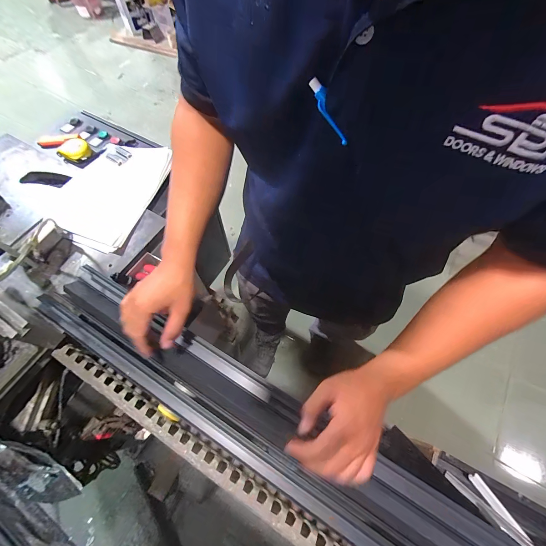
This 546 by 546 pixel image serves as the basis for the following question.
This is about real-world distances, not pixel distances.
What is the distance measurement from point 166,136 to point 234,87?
99.99 inches

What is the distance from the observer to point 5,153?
752mm

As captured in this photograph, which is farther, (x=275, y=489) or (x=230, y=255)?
(x=230, y=255)

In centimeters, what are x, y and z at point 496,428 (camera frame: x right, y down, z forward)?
(101.5, 70.7, 124.1)

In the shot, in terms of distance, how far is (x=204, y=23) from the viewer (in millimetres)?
234

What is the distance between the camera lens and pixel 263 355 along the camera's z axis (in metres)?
1.332

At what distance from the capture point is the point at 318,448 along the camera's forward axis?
33.3 cm

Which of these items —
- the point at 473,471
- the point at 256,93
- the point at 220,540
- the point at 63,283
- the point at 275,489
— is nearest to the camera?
the point at 256,93

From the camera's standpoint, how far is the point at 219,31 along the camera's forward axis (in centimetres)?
23.3

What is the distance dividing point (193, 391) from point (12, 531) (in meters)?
0.291

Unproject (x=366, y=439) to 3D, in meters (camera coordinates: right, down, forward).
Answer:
(0.117, 0.208, 0.341)

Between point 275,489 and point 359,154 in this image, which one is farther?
point 275,489

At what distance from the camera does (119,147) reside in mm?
759

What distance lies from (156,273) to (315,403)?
0.304 m

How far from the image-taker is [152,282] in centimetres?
41.5

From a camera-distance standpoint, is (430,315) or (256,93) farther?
(430,315)

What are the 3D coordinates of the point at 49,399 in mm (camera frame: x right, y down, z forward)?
(-463, 261, 564)

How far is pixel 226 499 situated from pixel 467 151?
1482 mm

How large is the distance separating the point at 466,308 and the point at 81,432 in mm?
844

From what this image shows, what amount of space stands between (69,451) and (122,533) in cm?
78.2

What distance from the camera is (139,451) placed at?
47.01 inches

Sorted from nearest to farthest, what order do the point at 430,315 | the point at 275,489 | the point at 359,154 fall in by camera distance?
the point at 359,154, the point at 430,315, the point at 275,489

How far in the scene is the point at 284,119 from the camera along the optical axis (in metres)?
0.247
